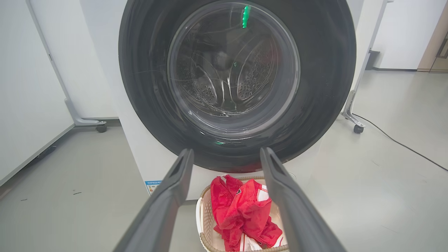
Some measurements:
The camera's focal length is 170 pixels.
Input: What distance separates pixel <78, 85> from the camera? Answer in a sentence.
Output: In camera coordinates, pixel <78, 85> has a depth of 34.5 inches.
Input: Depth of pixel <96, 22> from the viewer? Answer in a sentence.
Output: The distance from the camera to pixel <96, 22> is 12.9 inches.
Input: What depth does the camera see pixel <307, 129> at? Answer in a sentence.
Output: From the lens, pixel <307, 129> is about 15.7 inches away.
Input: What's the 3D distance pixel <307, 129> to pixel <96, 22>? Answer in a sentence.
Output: The 3D distance between pixel <307, 129> and pixel <96, 22> comes to 19.9 inches.
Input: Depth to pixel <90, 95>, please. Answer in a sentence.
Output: Pixel <90, 95> is at a depth of 35.8 inches.
